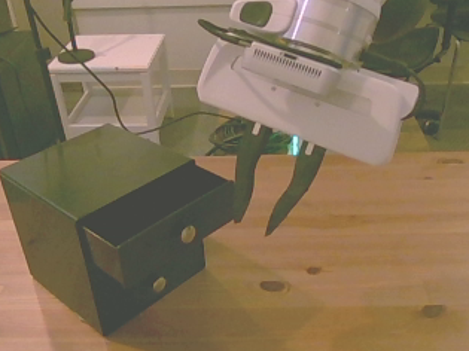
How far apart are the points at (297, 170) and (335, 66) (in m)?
0.101
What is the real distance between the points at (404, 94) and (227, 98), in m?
0.165
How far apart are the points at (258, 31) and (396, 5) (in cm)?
16.5
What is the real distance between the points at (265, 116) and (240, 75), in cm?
4.8
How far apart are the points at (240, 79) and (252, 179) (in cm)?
9.8
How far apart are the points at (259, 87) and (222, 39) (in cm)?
5.9
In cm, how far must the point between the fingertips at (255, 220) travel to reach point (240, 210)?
1.9
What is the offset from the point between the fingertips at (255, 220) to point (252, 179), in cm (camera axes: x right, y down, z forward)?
-0.3, -4.1, 0.3
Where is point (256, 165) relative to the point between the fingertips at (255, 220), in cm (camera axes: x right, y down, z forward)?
0.1, -5.5, 0.0
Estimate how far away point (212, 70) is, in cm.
56.2
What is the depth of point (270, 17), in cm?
52.4
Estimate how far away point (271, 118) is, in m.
0.544
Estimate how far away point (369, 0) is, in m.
0.504
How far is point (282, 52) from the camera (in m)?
0.553
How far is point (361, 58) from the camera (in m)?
0.523
